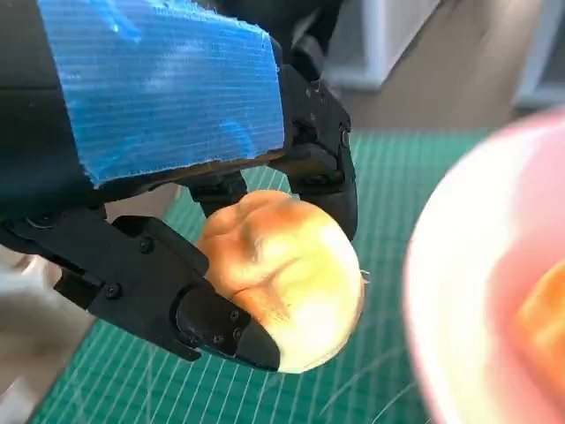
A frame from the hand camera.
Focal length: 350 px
how about point (365,34), is it farther than 40 inches from the camera
Reply YES or NO. -> YES
Depth of point (181,407) from the viewer? In inches, please. Round it. Don't use digits. -> eight inches
Determine the distance from point (385,83) to point (181,407). In inches, please. Round it. Don't use digits. -> sixty-five inches
How far is point (34,339) to point (61,388)? In inches, please. Round it. Don't use digits. -> two inches
is point (391,112) nearer to camera compared to point (244,371)
Reply YES or NO. -> NO
Along the viewing direction, how far away is point (61,388)? In inches, please. Round it. Don't use digits. -> nine inches
How far off is point (244,371) from point (365,34)? In inches, please. Round it. Don't use digits. -> fifty-seven inches
